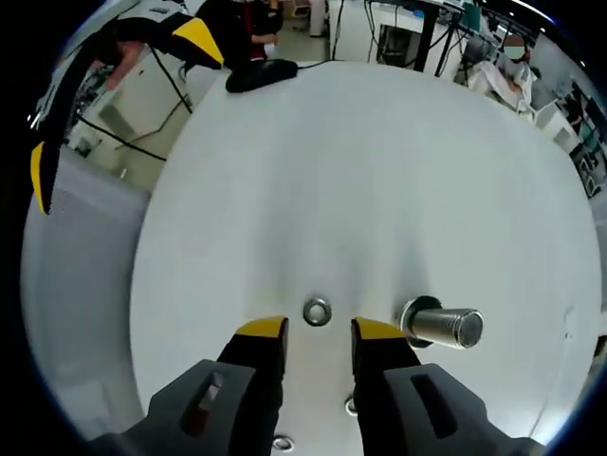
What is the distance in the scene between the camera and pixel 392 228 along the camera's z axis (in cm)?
14.4

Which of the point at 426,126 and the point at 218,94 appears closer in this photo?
the point at 426,126

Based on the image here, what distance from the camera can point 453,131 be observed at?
0.180m

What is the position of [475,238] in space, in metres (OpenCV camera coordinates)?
(0.148, 0.006, 0.135)

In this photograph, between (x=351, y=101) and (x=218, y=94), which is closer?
(x=351, y=101)

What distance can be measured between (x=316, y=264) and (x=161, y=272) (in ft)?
0.461

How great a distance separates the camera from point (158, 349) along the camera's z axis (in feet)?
0.392

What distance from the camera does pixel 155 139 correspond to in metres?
1.408

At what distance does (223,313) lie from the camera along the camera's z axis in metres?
0.131

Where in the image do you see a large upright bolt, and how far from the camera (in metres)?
(442, 325), 0.072 metres

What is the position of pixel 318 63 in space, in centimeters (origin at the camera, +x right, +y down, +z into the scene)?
(1.4, -28.1, 24.7)

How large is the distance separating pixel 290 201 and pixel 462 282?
0.156 metres

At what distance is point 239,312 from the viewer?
131 millimetres

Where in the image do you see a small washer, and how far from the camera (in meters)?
(316, 311), 0.128 meters

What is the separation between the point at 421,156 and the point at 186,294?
0.248 meters

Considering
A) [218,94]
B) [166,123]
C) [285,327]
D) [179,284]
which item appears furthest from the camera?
[166,123]

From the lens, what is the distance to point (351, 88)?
21.2cm

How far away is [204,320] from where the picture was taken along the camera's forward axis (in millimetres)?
129

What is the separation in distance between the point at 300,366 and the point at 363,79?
0.340m
